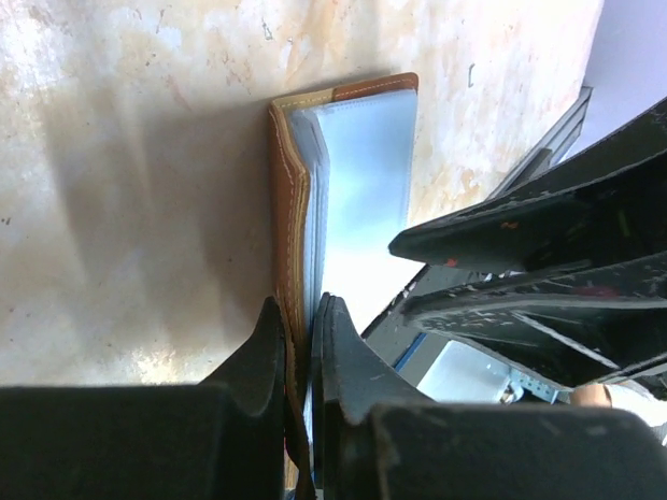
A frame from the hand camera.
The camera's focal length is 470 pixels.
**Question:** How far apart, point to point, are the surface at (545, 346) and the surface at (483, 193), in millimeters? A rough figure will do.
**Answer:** 235

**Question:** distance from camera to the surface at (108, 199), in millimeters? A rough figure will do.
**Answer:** 117

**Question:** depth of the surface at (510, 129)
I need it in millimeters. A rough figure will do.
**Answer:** 413

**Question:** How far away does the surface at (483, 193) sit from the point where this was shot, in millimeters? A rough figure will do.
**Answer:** 404

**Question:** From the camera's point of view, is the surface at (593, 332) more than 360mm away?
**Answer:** No.

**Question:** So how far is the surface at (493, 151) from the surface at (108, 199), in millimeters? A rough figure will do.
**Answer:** 338

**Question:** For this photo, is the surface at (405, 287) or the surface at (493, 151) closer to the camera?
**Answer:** surface at (405, 287)

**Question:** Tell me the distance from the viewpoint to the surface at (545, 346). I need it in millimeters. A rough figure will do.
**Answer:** 190

